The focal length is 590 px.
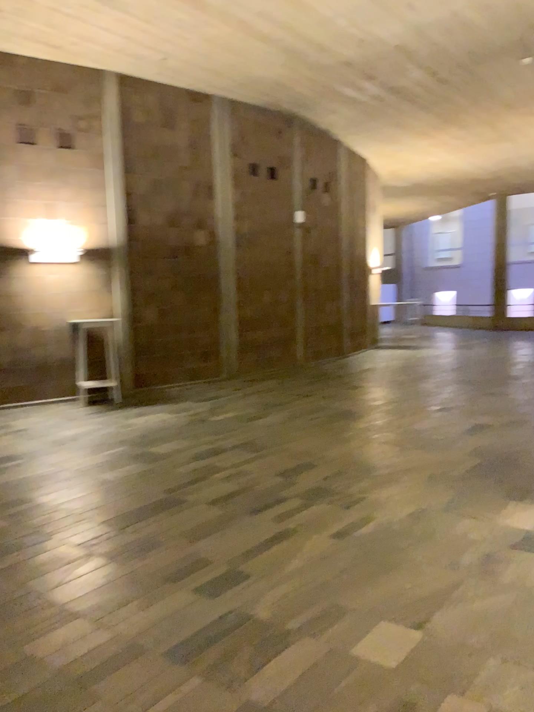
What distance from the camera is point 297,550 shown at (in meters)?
3.28

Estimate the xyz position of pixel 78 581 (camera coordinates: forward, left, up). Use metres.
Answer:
(2.97, 0.94, -1.17)

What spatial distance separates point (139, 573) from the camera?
10.0 ft

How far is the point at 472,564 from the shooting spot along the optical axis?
3053 mm

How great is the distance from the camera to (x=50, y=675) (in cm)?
225

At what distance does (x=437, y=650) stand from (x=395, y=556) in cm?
85

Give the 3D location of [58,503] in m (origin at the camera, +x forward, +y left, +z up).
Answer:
(4.09, 1.43, -1.07)

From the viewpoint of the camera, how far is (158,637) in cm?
248

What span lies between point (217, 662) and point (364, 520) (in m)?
1.60

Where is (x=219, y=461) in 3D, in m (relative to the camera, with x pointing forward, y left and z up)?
(4.97, 0.39, -0.95)

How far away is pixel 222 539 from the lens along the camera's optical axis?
11.3ft

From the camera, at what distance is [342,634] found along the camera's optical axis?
246 centimetres

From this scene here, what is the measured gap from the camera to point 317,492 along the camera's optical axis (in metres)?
4.19

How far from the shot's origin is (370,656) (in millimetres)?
2307

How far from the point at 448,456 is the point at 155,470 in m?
2.40
